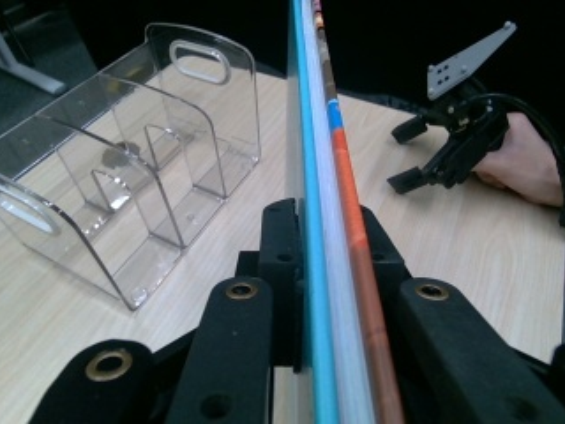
Between the spot at <13, 364> and the spot at <232, 189>, which is further from where the shot was taken?
A) the spot at <13, 364>
B) the spot at <232, 189>
B) the spot at <232, 189>

Tell me: the spot at <69, 53> or the spot at <200, 64>, which is nearer the camera?
A) the spot at <200, 64>
B) the spot at <69, 53>
A) the spot at <200, 64>

Of the spot at <15, 20> and the spot at <205, 265>, which one is farther from the camera?
A) the spot at <15, 20>
B) the spot at <205, 265>
A) the spot at <15, 20>

How much distance lies between the spot at <69, 53> and the spot at <200, 64>, point to point?
A) 1984 millimetres
B) 955 millimetres
C) 221 millimetres
D) 460 millimetres
A) 1984 millimetres

How far apart are the spot at <232, 189> and the spot at <205, 265> in real space, point to point?
A) 105 millimetres
B) 65 millimetres
A) 105 millimetres

Estimate the camera's range to the spot at <34, 73>.
A) 958 millimetres
B) 1786 millimetres
B) 1786 millimetres

